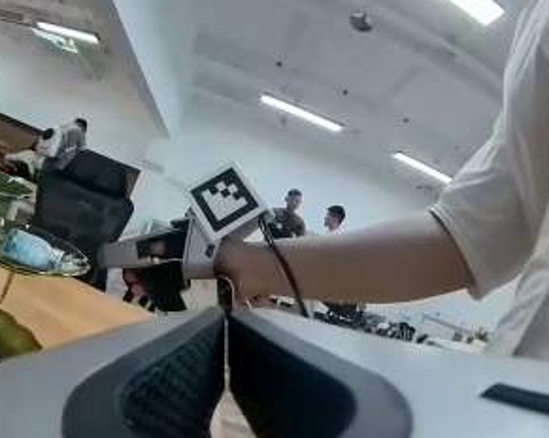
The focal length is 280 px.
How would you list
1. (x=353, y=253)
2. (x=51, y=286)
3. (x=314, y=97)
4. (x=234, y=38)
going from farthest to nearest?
1. (x=314, y=97)
2. (x=234, y=38)
3. (x=51, y=286)
4. (x=353, y=253)

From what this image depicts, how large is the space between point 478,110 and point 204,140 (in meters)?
4.160

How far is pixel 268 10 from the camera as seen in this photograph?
2689 mm

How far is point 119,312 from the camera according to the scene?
2.103 ft

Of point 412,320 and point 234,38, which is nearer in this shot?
point 234,38

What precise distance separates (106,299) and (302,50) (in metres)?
3.560

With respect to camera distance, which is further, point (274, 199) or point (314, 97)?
point (274, 199)

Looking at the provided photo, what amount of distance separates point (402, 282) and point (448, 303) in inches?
218.82

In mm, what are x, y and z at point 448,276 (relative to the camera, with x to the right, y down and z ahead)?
(189, 66, 302)

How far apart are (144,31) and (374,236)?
8.564 ft

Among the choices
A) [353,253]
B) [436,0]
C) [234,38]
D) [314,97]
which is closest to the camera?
[353,253]

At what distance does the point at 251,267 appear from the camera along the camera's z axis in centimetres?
29.7

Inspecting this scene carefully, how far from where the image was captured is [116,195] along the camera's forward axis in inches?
52.36

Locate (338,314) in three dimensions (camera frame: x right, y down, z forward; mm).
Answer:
(1071, 1573, 4761)

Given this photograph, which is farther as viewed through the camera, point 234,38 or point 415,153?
point 415,153

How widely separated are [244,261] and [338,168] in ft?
17.209

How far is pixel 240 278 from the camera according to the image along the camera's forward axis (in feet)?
0.972

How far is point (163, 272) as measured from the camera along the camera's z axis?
11.51 inches

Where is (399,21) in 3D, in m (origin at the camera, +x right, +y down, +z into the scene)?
(1.334, -1.896, 2.410)

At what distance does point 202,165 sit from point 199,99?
1206 mm

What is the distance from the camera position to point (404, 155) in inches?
186.96

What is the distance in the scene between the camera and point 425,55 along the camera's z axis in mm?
2655

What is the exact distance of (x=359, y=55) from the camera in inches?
121.58
